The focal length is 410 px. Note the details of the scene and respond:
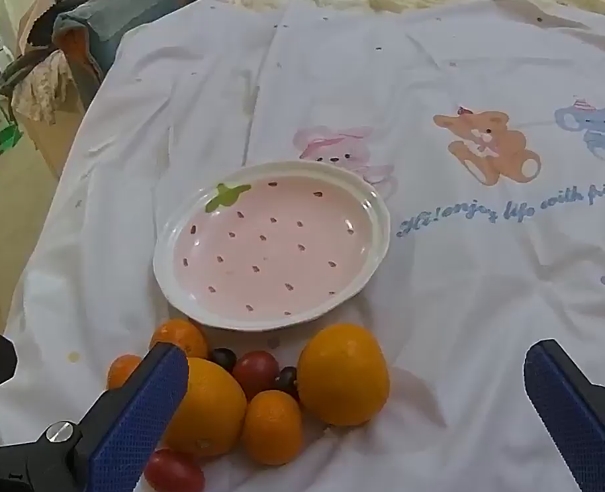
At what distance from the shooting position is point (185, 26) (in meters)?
0.664

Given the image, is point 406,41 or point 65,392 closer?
point 65,392

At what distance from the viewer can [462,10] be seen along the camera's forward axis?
70.6 centimetres

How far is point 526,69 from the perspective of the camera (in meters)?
0.494

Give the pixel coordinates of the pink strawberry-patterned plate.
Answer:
[271,251]

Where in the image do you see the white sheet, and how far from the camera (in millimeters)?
[506,318], 257 millimeters

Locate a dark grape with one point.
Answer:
[222, 357]

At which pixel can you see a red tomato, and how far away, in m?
(255, 373), 0.254 m

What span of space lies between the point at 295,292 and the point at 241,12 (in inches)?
27.56

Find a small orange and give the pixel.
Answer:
[273, 427]

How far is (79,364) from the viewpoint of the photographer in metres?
0.276

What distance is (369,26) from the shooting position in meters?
0.686

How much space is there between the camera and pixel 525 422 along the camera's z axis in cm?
19.7

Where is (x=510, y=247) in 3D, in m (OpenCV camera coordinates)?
(0.168, 0.003, 0.302)

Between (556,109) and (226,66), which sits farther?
(226,66)

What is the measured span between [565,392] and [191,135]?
48.8 centimetres

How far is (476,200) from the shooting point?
13.09 inches

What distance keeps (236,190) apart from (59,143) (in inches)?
29.56

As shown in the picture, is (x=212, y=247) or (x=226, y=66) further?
(x=226, y=66)

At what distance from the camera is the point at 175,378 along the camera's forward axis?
107 millimetres

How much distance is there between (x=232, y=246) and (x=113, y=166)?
0.646 feet

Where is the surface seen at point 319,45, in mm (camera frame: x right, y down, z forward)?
(21, -332, 623)
